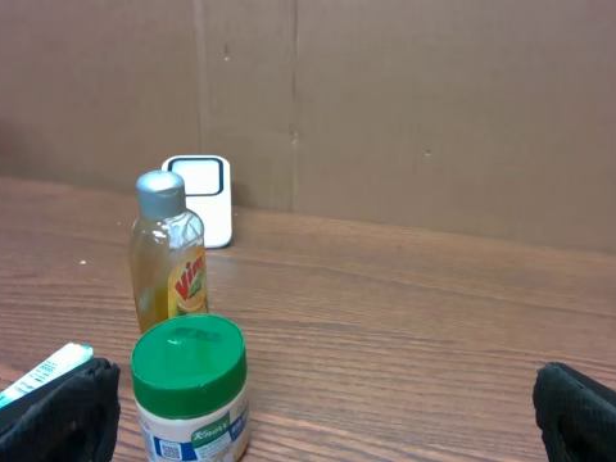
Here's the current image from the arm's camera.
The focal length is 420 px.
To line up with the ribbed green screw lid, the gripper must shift left.
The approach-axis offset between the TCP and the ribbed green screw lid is 0.122 m.
